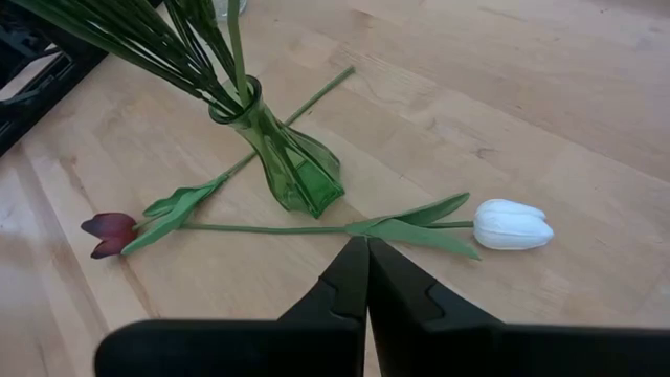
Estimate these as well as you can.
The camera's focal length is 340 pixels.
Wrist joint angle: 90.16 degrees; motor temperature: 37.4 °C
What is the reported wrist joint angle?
The reported wrist joint angle is 90.16 degrees.
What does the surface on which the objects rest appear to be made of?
Light-coloured wood
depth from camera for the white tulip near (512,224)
approximately 216 mm
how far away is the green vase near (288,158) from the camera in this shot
approximately 248 mm
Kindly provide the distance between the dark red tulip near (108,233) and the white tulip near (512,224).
approximately 361 mm
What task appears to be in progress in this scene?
Arranging flowers in a vase
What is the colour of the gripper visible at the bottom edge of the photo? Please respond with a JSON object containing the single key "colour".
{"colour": "black"}
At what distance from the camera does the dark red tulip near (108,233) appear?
approximately 333 mm
